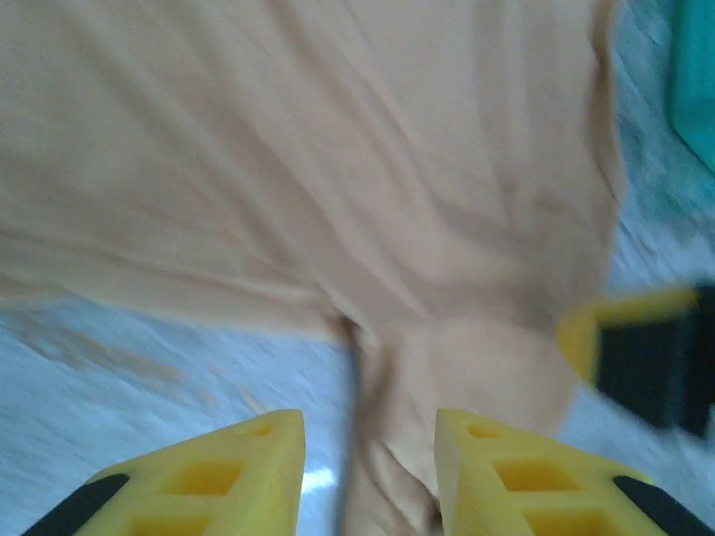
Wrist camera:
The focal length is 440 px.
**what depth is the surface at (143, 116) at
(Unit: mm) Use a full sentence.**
The range from the camera to the surface at (143, 116) is 141 mm.

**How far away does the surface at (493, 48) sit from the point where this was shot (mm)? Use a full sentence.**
The distance between the lens and the surface at (493, 48) is 247 mm.

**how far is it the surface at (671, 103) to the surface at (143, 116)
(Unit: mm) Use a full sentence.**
The Euclidean distance from the surface at (671, 103) to the surface at (143, 116) measures 437 mm.

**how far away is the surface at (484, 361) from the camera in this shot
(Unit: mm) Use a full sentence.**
Measured from the camera, the surface at (484, 361) is 235 mm away.

